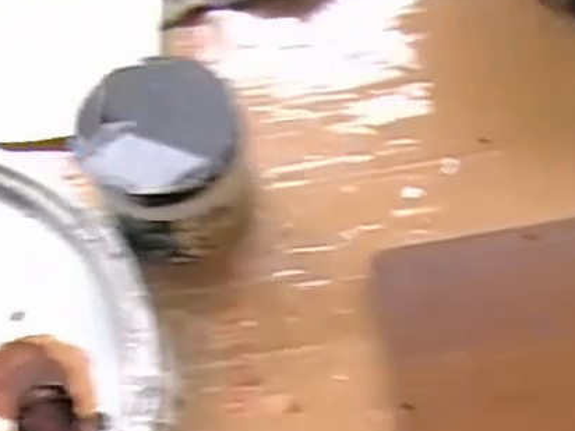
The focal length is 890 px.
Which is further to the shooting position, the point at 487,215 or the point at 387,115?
the point at 387,115

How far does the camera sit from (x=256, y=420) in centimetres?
45.0

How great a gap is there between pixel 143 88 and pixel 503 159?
0.670 feet

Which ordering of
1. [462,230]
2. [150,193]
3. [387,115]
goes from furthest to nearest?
[387,115] → [462,230] → [150,193]

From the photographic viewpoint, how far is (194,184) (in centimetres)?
43.4

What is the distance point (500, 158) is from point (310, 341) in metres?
0.155

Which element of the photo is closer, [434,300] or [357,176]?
[434,300]

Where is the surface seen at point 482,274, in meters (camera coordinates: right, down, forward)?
(0.104, 0.031, 0.465)

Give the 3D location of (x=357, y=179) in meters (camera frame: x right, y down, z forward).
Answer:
(0.041, -0.021, 0.515)

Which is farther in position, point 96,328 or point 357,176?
point 357,176

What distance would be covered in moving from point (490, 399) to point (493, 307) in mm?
49

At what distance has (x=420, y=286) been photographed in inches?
18.27

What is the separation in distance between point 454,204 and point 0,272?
0.799 feet

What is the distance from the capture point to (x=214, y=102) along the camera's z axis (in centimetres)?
44.9

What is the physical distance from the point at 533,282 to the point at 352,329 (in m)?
0.101

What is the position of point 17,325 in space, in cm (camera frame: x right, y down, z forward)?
(-13.4, 5.6, 46.2)

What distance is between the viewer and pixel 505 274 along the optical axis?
465 millimetres

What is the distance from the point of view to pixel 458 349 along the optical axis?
45.5 cm

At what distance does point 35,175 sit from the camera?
0.490m

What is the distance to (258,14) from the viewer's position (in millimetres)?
588

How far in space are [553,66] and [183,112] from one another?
234 millimetres

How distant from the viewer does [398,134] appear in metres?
0.528

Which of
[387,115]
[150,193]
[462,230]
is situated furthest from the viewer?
[387,115]
